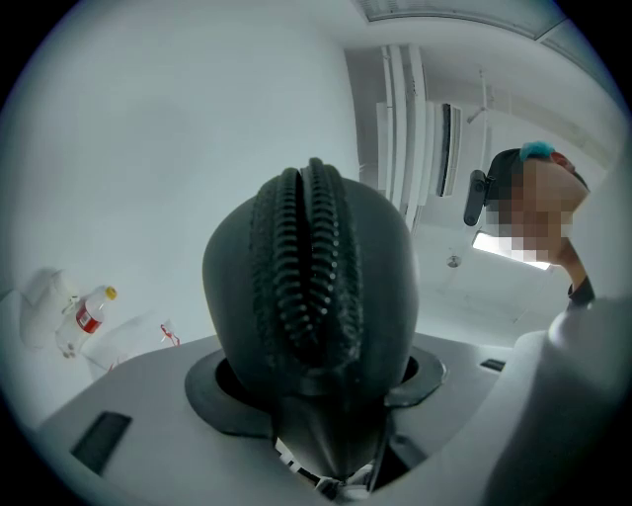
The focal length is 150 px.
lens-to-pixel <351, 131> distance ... 1030 mm
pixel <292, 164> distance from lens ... 615 mm
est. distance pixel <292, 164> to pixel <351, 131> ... 834 mm
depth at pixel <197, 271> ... 379 mm
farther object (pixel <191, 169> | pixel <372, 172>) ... pixel <372, 172>
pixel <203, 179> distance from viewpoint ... 335 mm
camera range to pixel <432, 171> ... 1173 mm
